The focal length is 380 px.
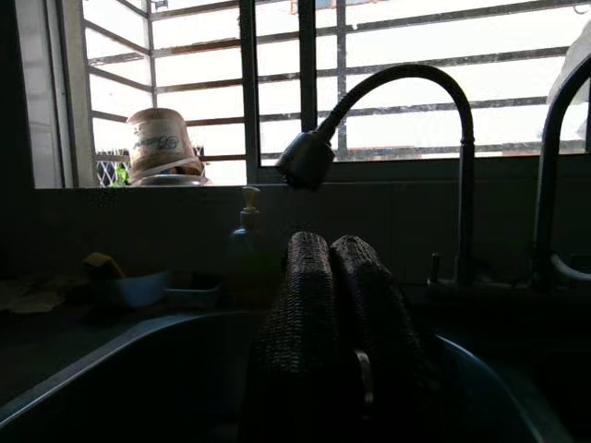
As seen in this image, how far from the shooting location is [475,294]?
0.44m

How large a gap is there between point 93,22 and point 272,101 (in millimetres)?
523

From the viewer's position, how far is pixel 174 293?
1.884ft

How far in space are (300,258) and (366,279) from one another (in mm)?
17

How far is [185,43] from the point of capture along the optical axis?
40.12 inches

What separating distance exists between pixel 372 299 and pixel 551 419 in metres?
0.35

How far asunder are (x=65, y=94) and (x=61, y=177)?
17.7 centimetres

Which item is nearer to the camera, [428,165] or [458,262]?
[458,262]

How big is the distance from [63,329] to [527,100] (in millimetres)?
877

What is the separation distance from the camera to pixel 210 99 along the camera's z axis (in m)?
1.01

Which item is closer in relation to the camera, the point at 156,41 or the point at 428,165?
the point at 428,165

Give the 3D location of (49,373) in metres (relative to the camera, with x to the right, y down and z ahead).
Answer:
(-0.260, 0.167, 0.394)

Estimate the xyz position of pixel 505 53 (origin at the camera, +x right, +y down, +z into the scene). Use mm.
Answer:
(423, -325, 750)

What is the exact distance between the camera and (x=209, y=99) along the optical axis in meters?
1.01

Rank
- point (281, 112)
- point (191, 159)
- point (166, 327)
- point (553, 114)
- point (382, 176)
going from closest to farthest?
1. point (553, 114)
2. point (166, 327)
3. point (382, 176)
4. point (281, 112)
5. point (191, 159)

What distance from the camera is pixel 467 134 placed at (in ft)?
1.42

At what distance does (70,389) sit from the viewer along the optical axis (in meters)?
0.38

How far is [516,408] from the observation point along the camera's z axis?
12.88 inches

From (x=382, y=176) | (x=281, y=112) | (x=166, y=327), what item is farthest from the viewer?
(x=281, y=112)

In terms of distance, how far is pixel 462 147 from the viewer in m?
0.43

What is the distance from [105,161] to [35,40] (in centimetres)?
26.6

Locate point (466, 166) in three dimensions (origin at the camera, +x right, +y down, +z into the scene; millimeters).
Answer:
(199, -57, 432)

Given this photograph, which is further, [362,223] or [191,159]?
[191,159]
